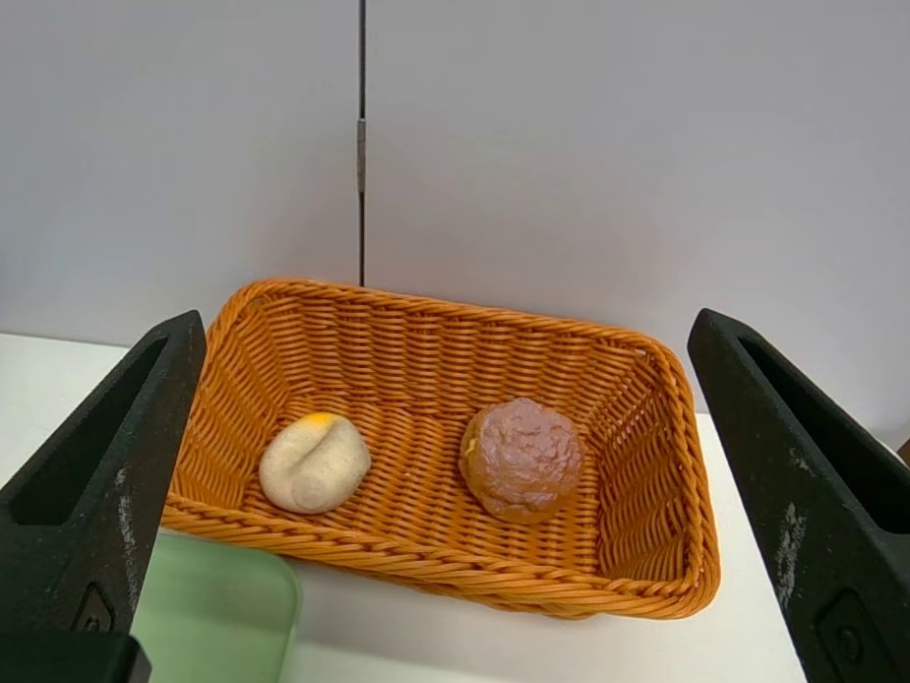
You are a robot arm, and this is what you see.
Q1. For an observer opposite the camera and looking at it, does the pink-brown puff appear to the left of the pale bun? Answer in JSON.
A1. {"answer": "yes"}

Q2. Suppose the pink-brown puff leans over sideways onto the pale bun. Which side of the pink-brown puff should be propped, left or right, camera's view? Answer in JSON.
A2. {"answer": "left"}

